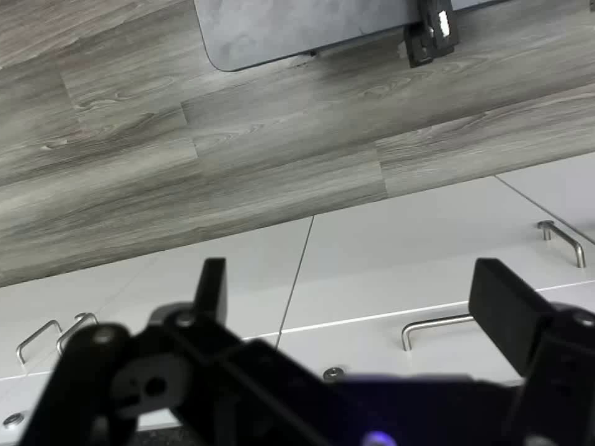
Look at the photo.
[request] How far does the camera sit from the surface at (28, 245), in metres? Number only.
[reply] 1.485
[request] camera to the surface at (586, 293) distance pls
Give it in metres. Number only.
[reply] 0.536
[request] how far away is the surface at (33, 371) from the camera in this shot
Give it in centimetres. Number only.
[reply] 72.6
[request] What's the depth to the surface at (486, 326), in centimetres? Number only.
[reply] 15.6
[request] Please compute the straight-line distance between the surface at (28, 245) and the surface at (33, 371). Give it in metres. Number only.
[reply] 0.914
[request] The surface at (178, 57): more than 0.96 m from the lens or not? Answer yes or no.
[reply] Yes
